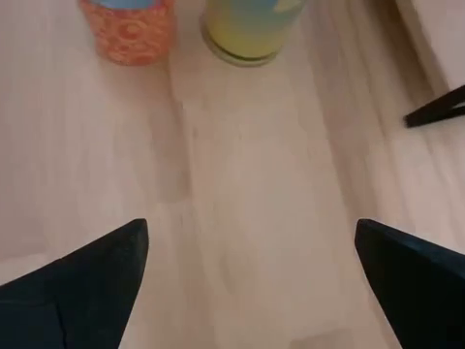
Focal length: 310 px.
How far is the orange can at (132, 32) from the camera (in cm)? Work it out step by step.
Physical span ≈ 5.2 cm
Edge pixels: (93, 32), (172, 32)
Span in the image = 172 - 93 = 79 px
Distance from the camera = focal length · physical span / span in the image = 310 · 5.2 / 79 = 20.4 cm
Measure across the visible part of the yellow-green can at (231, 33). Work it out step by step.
Physical span ≈ 6.7 cm
Edge pixels: (201, 33), (288, 33)
Span in the image = 288 - 201 = 87 px
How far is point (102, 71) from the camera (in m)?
0.223
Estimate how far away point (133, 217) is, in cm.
20.4
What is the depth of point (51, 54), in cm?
21.9
